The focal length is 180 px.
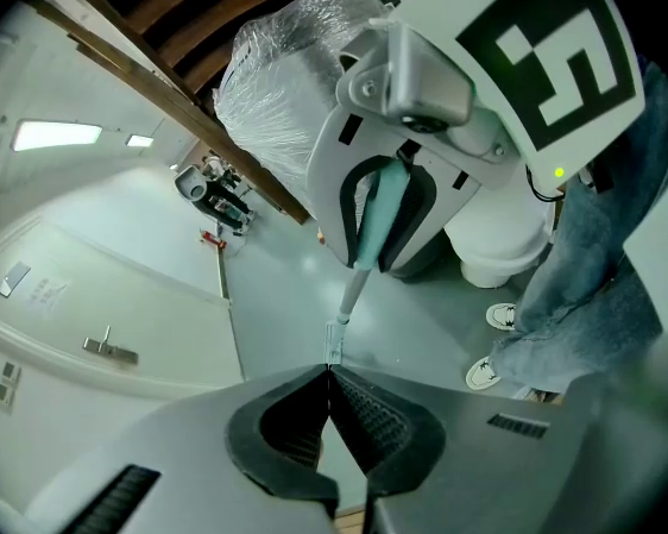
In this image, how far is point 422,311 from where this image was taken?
0.913 m

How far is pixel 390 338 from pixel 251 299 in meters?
1.504

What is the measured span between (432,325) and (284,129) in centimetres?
105.3

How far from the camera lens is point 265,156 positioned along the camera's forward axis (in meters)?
0.672

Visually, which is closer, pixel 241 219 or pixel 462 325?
pixel 462 325

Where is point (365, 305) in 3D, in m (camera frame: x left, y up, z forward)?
(-0.200, -0.240, 1.109)

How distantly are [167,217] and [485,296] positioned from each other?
4.140m

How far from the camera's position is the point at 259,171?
1375 millimetres

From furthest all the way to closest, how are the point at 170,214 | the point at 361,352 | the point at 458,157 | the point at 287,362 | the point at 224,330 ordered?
the point at 170,214
the point at 224,330
the point at 287,362
the point at 361,352
the point at 458,157

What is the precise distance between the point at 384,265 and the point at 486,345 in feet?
3.085

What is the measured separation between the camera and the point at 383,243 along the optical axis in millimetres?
141

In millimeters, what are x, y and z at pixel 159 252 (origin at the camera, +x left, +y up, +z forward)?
(2199, 217, 1718)

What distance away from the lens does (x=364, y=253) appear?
0.481ft

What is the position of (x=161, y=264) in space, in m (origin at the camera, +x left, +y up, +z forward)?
(2.040, 0.060, 1.611)

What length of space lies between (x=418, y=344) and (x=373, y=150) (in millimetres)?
986

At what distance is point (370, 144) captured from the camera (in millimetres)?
83

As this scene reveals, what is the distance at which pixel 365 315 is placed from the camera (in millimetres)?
1076

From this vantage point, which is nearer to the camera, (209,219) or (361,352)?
(361,352)

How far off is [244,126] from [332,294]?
1.097 metres

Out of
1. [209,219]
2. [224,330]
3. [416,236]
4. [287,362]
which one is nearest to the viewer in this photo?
[416,236]

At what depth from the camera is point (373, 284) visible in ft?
3.745

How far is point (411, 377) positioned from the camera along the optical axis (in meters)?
0.782

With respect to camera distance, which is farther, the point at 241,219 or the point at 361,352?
the point at 241,219
